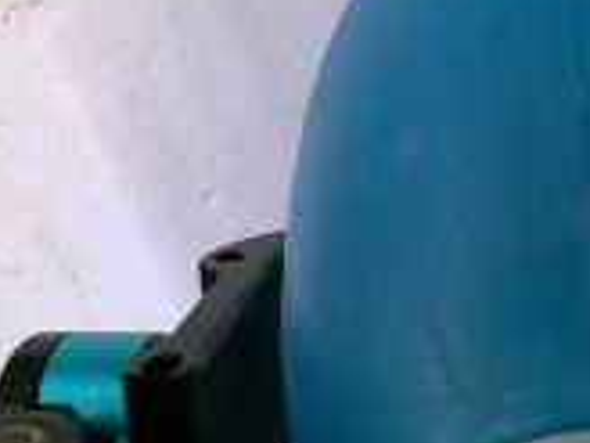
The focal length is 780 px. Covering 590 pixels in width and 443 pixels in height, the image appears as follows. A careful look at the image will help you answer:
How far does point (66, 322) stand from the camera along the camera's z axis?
0.273 meters

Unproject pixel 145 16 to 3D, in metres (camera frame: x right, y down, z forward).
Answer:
(-0.040, -0.057, 0.236)

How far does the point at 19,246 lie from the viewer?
0.883 feet

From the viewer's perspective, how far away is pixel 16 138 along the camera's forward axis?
0.847 ft

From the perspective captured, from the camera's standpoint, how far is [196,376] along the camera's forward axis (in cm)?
8.2

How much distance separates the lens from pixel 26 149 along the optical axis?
0.258m

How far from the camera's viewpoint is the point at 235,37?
0.754 ft

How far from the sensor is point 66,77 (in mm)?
248

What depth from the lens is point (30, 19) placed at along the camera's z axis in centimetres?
24.6

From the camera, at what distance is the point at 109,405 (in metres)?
0.088
